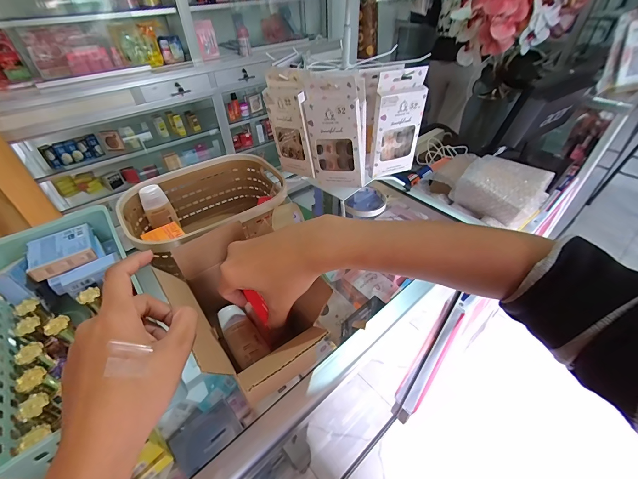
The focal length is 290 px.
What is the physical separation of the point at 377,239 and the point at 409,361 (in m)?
1.093

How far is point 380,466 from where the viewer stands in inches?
42.55

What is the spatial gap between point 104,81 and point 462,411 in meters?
2.032

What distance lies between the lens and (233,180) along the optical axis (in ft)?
1.656

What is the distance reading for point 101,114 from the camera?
4.492 feet

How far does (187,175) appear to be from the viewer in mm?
457

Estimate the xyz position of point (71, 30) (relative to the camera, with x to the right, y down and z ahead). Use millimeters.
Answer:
(-1148, -971, 1367)

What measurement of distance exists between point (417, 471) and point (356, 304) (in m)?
0.848

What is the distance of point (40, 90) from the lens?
124.1cm

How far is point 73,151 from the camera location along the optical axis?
4.461ft

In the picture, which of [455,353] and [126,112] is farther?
[126,112]

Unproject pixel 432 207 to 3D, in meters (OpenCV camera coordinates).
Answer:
(0.208, -0.060, 0.537)

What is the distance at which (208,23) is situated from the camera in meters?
1.544

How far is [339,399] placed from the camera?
47.71 inches

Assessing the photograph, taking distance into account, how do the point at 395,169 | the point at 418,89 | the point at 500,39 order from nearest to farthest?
the point at 418,89 → the point at 395,169 → the point at 500,39

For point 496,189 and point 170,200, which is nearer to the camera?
point 170,200

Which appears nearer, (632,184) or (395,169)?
(395,169)

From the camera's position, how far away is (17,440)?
242 mm

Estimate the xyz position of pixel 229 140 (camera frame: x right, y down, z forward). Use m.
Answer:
(-0.522, -0.579, 1.723)

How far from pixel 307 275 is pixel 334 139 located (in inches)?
8.85

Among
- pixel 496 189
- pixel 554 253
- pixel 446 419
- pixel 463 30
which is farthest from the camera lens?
pixel 446 419

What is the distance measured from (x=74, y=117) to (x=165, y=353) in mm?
1627

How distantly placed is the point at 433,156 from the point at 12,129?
1686 millimetres
